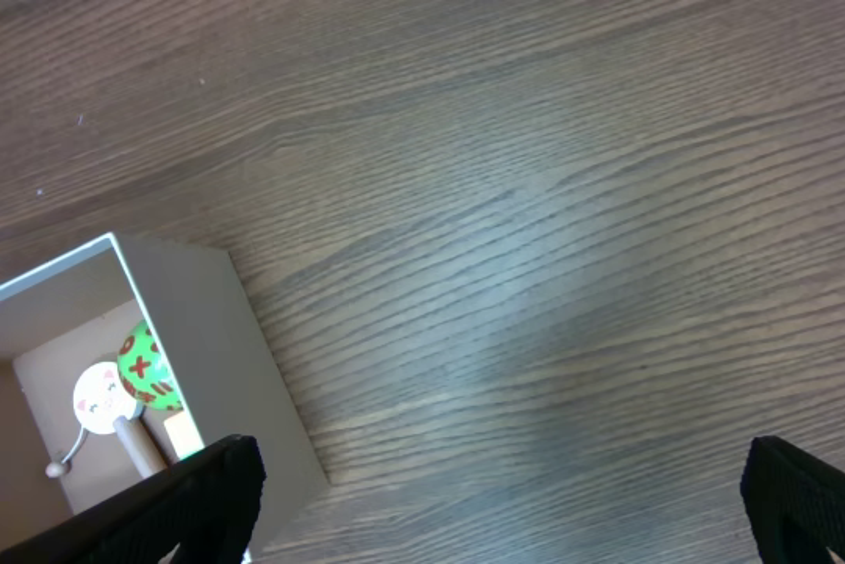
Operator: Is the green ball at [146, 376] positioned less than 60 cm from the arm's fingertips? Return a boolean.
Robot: True
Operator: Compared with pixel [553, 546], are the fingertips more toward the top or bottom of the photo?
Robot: Top
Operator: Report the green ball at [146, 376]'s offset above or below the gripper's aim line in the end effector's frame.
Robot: Down: 10.5 cm
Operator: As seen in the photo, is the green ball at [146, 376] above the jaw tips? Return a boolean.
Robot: True
